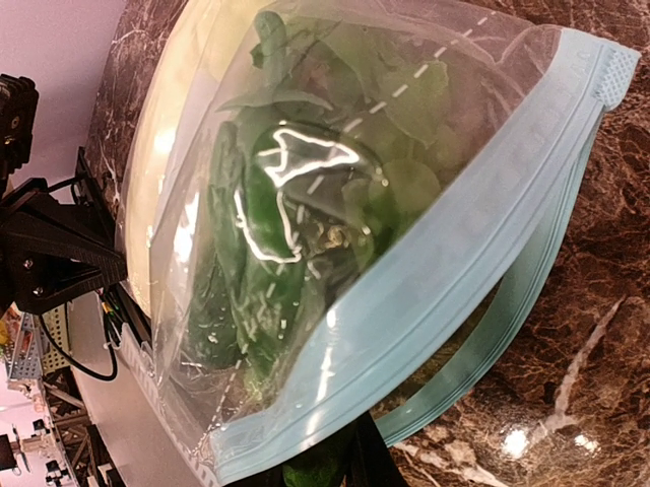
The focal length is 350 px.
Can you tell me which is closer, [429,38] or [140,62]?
[429,38]

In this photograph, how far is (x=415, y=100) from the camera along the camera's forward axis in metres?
0.114

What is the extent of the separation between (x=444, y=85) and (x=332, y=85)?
0.044 meters

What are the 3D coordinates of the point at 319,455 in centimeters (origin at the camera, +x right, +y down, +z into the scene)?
(0.1, 4.6, 6.7)

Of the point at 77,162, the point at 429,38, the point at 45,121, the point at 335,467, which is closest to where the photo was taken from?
the point at 335,467

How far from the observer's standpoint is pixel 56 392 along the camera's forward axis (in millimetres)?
2609

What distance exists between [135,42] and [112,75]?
86mm

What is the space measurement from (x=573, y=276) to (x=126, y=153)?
1.245 feet

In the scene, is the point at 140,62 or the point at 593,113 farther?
the point at 140,62

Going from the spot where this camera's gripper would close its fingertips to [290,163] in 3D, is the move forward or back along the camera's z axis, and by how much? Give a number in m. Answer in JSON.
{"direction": "forward", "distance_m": 0.026}

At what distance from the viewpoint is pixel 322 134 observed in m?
0.122

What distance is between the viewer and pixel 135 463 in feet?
1.277

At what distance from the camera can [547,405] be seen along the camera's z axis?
93mm

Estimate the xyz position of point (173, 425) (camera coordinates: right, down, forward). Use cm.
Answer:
(-13.2, 16.8, 27.3)

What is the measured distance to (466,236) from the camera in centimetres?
9.0

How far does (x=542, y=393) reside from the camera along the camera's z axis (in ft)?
0.311

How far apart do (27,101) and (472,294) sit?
0.741 ft

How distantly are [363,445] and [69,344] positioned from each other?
0.820 metres

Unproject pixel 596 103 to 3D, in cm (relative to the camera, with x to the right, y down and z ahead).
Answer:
(8.7, -4.3, 7.7)

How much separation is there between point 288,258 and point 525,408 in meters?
0.101

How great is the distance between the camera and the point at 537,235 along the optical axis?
96mm

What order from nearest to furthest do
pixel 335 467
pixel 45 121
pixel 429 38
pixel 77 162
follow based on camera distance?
pixel 335 467 → pixel 429 38 → pixel 45 121 → pixel 77 162

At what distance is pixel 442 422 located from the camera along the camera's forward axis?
120 millimetres

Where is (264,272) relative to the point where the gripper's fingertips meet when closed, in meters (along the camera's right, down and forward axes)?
(-0.018, -0.042, 0.025)

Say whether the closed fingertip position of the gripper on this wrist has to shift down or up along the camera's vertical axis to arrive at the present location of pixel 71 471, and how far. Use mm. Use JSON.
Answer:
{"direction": "down", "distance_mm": 1957}

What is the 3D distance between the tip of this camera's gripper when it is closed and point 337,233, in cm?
5.8

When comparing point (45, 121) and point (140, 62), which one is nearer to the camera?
point (140, 62)
